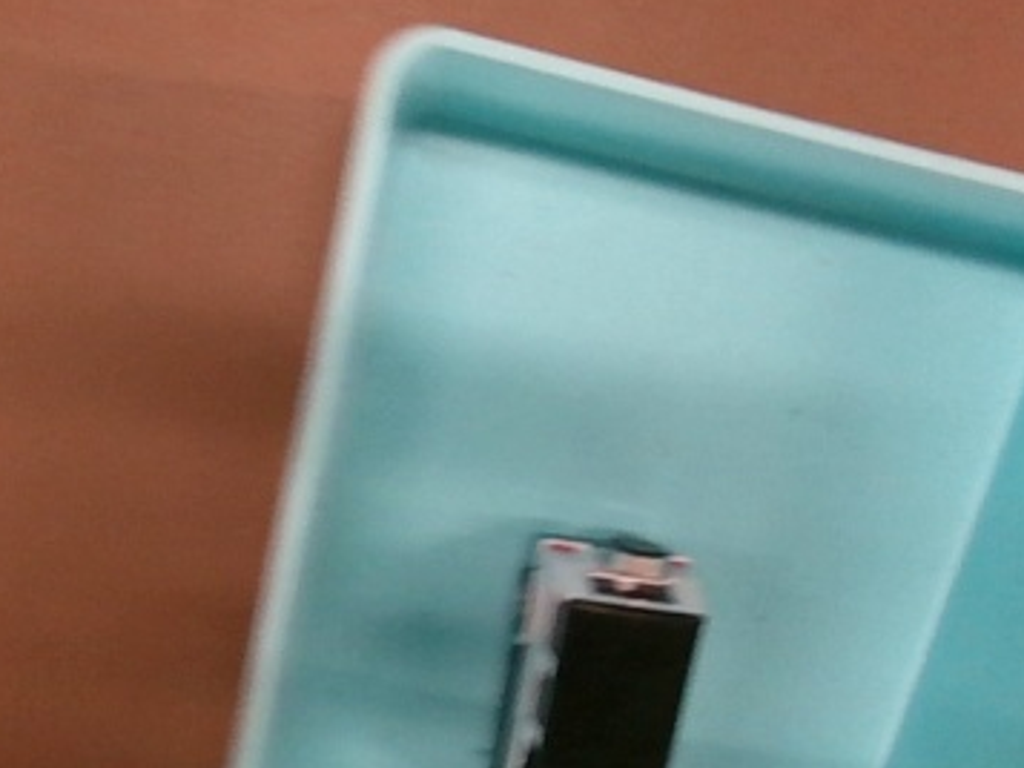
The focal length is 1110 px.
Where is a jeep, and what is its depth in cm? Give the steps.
Position in the image: (595, 714)
Endpoints: (502, 705), (674, 737)
Span in the image = √((674 - 502)² + (737 - 705)²) = 175 px
Physical span ≈ 5.6 cm
Depth = focal length · physical span / span in the image = 1110 · 5.6 / 175 = 35.5 cm
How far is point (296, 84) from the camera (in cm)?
33.7
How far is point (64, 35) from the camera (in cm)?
33.1
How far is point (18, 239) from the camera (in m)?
0.346
